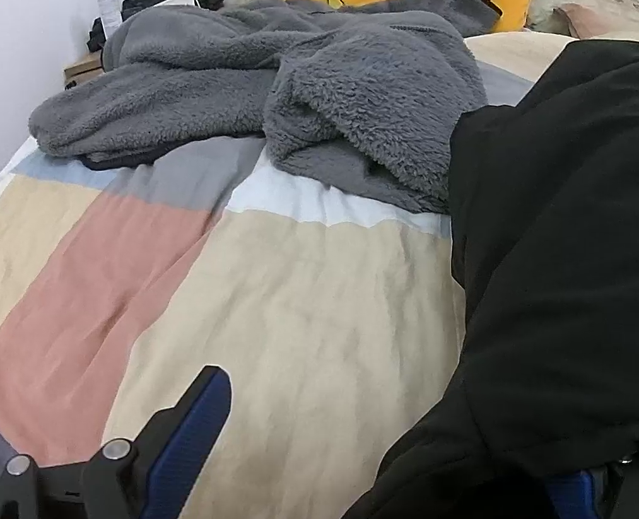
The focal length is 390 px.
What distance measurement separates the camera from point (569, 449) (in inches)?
2.54

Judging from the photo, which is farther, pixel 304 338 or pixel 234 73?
pixel 234 73

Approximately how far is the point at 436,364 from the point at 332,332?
0.197 feet

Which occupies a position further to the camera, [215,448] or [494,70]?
[494,70]

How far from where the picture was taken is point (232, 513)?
0.140m

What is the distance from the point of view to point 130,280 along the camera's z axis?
0.261 meters

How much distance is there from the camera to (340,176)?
11.71 inches

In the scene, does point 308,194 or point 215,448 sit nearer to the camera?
point 215,448

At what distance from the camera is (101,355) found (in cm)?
21.1

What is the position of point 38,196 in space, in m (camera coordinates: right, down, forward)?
(-0.340, -0.075, 0.370)

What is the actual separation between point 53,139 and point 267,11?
0.358 m

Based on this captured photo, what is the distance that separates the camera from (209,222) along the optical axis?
0.298 metres

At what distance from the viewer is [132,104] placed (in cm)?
38.5

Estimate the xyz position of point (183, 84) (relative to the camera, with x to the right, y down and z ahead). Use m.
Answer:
(-0.158, -0.194, 0.387)

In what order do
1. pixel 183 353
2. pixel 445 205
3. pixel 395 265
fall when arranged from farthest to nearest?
pixel 445 205, pixel 395 265, pixel 183 353

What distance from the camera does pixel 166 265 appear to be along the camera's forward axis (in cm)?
26.7

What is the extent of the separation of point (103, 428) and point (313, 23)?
0.548 meters

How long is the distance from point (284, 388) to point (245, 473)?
1.99 inches

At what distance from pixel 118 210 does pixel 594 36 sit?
870 millimetres

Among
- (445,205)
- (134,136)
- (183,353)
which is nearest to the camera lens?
(183,353)

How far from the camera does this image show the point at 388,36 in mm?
311

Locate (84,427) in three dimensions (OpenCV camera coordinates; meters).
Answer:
(-0.135, 0.092, 0.174)

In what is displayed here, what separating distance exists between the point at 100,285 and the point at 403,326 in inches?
8.61
